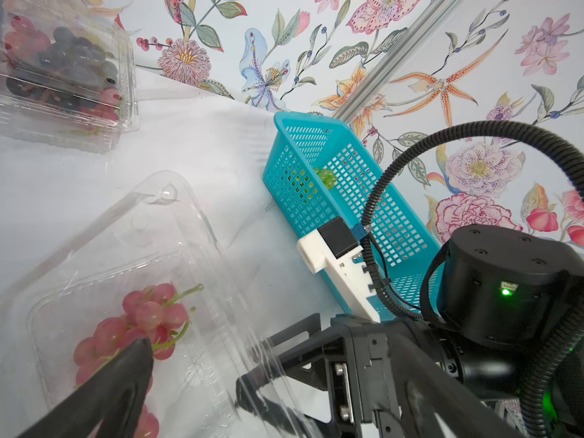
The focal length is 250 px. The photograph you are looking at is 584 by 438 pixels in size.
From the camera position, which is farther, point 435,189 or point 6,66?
point 435,189

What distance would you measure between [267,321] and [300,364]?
5.67 inches

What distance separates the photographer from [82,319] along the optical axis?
18.5 cm

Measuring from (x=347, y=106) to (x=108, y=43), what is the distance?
1.964 ft

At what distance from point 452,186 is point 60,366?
0.704 m

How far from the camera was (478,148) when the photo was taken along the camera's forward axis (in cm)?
56.0

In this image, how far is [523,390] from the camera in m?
0.163

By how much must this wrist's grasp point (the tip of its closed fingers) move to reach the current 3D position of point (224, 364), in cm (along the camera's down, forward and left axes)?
(8.5, 14.3, 5.9)

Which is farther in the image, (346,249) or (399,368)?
(346,249)

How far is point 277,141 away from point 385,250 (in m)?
0.325

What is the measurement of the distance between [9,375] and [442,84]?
0.796 meters

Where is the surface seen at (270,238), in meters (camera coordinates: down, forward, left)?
(0.028, 0.370, 0.034)

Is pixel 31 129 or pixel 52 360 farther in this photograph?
pixel 31 129

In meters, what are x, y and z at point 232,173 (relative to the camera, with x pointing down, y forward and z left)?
(-0.069, 0.391, 0.098)

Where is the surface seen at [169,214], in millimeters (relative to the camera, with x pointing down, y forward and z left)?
(-6, 281, 147)

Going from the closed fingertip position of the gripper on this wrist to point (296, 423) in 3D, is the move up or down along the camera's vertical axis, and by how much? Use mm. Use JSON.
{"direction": "down", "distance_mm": 64}

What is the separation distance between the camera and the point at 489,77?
0.541 m

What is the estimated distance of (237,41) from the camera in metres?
0.431

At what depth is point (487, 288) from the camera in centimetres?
15.3

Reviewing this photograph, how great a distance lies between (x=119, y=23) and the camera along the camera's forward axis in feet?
1.072

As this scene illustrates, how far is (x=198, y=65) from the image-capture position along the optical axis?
0.430 m

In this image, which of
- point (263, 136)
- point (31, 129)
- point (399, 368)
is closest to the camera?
point (399, 368)

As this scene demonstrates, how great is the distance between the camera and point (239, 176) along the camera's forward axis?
39.6cm

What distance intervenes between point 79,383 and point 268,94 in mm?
561

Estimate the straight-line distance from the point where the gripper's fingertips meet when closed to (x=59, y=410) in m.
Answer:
0.064

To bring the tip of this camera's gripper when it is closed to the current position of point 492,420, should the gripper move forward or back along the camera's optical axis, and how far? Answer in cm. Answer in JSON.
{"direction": "back", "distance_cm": 3.2}

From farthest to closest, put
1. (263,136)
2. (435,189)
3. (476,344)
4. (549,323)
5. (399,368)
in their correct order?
(435,189) → (263,136) → (476,344) → (549,323) → (399,368)
